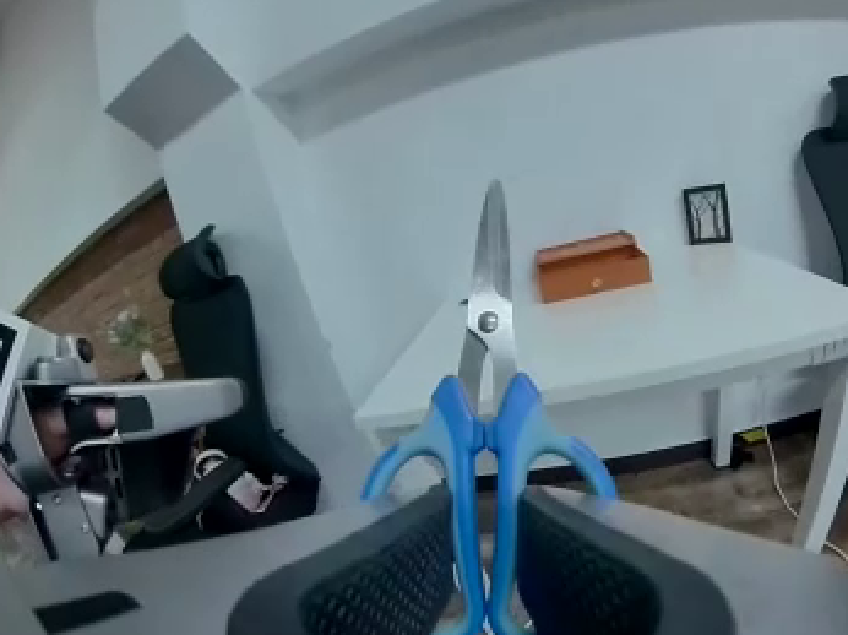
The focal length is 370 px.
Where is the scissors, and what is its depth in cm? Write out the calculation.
Pixel: (454, 432)
Endpoints: (431, 401), (608, 475)
Size in the image = √((608 - 431)² + (475 - 401)²) = 192 px
True size ≈ 6.2 cm
Depth = focal length · true size / size in the image = 370 · 6.2 / 192 = 11.9 cm
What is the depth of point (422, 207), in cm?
118.2
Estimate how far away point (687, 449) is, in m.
1.319
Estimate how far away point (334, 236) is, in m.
1.237
